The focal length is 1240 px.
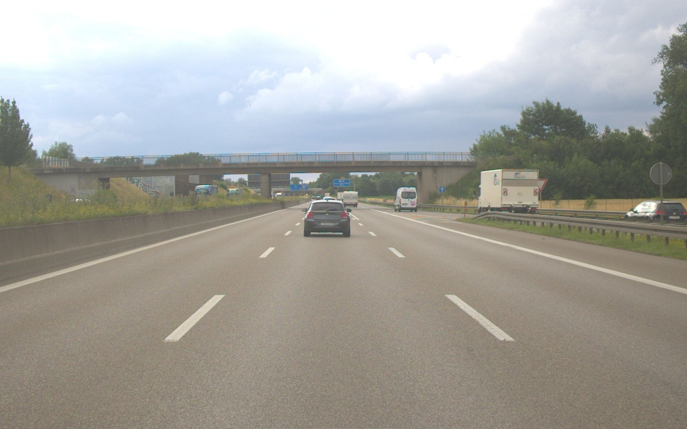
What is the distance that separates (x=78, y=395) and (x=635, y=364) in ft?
16.7

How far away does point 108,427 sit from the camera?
824cm

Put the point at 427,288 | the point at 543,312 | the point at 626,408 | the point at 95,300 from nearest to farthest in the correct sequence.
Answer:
the point at 626,408, the point at 543,312, the point at 95,300, the point at 427,288

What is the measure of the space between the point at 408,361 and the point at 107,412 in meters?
3.62

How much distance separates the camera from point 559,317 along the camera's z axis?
16.0 metres

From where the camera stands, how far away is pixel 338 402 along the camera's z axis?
30.1 ft

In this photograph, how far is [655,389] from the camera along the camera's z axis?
1001 cm

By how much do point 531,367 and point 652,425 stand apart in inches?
114

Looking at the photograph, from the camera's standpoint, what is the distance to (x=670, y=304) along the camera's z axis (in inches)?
703

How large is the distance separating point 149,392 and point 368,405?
1832 mm

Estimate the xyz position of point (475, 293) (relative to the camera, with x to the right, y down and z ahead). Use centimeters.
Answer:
(212, 126, 1987)

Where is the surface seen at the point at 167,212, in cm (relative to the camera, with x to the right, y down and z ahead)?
(-643, -8, 4501)

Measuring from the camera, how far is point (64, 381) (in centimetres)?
1032

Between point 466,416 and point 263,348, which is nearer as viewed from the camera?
point 466,416

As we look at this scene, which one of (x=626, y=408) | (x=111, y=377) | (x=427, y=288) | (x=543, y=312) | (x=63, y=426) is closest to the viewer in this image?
(x=63, y=426)

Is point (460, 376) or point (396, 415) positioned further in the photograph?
point (460, 376)

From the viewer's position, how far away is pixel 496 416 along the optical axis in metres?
8.75

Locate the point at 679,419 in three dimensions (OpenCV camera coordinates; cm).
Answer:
(235, 142, 864)

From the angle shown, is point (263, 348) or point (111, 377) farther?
point (263, 348)

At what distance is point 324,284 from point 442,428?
13.2 meters

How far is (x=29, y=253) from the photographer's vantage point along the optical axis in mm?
23844

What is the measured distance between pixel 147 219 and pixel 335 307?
22.7 meters

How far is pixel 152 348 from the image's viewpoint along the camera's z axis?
12601 millimetres
